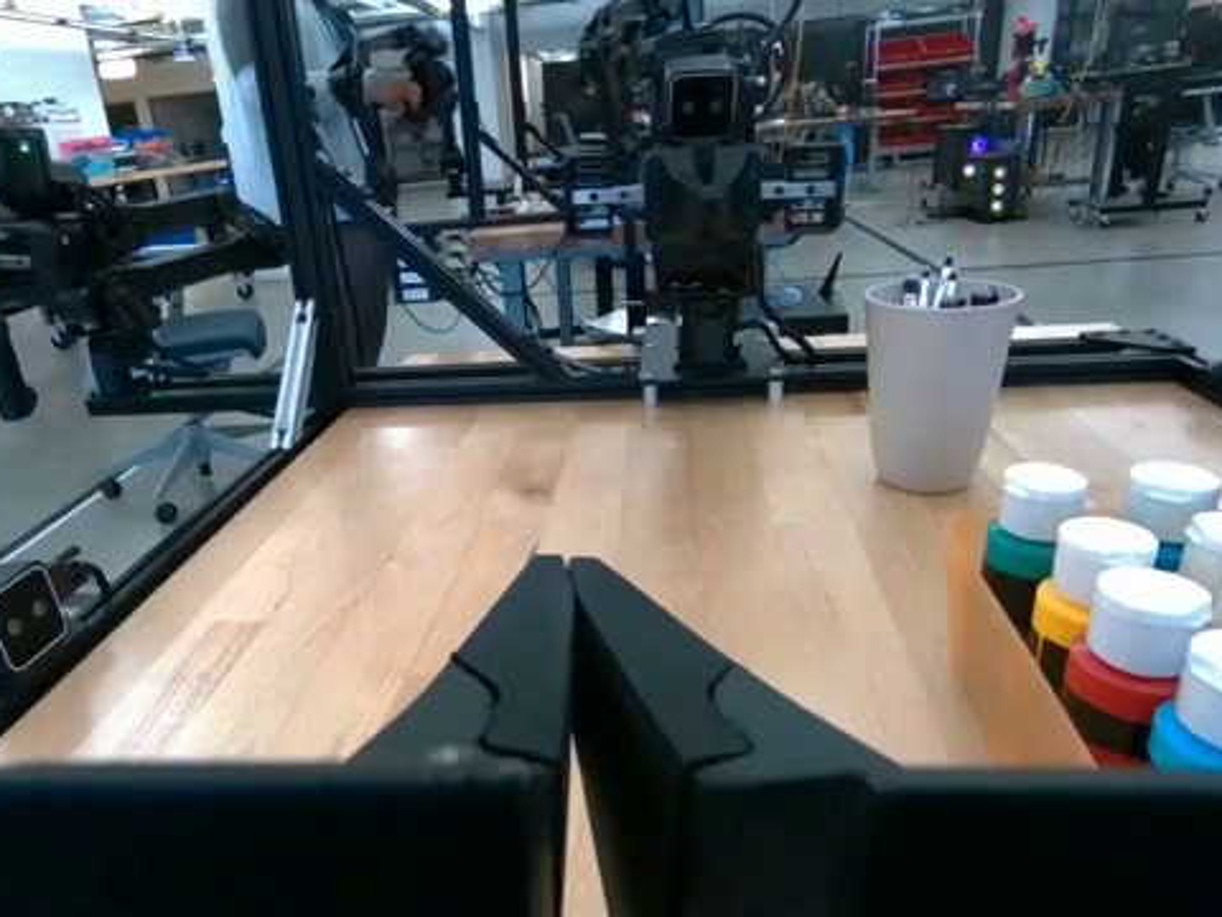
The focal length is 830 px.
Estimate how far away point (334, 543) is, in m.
0.546
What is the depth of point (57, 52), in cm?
508.6
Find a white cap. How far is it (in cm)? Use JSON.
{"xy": [1151, 607], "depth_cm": 23.3}
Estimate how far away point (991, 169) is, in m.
5.440
